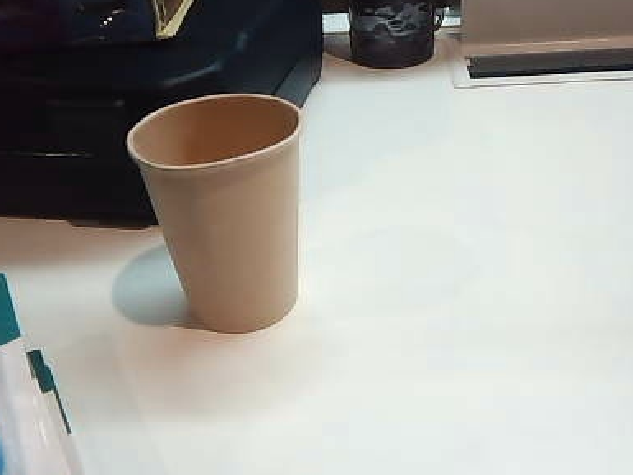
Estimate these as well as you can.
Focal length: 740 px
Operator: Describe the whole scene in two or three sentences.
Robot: A plain beige paper cup without a lid stands on a white tabletop. Behind it are a large black object on the left, a dark patterned mug-like item, and a pale object with a dark slot on the right. Part of a white and teal item shows at the lower left edge.
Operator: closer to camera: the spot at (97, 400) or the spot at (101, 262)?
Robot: the spot at (97, 400)
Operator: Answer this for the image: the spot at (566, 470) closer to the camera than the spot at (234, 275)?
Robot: yes
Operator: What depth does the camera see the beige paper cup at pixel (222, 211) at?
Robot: around 30.7cm
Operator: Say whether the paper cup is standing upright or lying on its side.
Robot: standing upright
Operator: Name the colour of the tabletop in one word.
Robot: white
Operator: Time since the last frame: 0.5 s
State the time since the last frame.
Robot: 0.5 s
